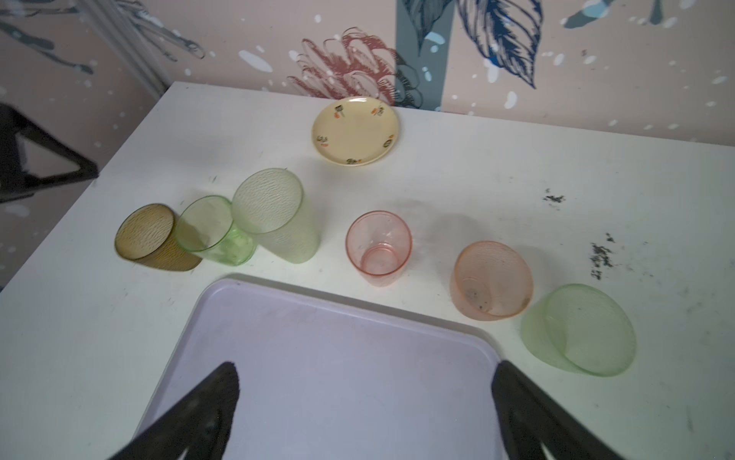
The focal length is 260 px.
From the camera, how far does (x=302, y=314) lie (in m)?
0.33

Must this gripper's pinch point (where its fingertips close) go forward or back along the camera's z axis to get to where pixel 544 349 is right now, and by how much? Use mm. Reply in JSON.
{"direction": "forward", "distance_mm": 150}

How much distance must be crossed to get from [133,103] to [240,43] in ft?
0.99

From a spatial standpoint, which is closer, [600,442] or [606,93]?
[600,442]

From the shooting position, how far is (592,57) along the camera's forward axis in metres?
0.36

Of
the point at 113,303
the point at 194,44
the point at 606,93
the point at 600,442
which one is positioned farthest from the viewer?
the point at 194,44

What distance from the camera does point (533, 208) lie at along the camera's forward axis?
14.57 inches

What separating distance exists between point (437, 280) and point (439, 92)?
0.32 meters

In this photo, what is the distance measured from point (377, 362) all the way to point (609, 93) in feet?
1.63

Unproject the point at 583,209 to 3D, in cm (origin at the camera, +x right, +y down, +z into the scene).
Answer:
(30.7, -2.4, 36.3)

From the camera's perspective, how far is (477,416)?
0.27 meters

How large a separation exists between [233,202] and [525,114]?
479mm

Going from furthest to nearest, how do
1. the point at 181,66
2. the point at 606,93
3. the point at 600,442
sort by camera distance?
1. the point at 181,66
2. the point at 606,93
3. the point at 600,442

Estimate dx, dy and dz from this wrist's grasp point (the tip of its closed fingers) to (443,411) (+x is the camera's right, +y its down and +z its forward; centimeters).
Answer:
(8.2, 13.2, 17.9)

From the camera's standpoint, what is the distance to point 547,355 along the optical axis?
252 mm

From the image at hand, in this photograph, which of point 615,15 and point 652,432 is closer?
point 652,432

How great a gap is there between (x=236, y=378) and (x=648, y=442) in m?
0.39

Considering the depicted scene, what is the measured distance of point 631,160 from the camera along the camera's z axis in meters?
0.39

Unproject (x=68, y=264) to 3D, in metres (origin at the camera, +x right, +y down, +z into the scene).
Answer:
(-0.462, 0.054, 0.399)

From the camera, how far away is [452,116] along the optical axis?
461mm

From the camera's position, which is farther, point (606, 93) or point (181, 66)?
point (181, 66)

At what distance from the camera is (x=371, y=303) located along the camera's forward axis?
1.092 ft

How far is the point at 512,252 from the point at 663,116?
37.9cm

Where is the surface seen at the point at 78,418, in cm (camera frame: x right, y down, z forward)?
(-34.0, 21.0, 30.4)

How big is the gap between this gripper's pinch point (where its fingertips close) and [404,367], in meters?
0.23

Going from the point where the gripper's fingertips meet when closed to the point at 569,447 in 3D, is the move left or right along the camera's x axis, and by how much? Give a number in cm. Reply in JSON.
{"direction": "right", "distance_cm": 4.8}

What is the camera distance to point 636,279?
317mm
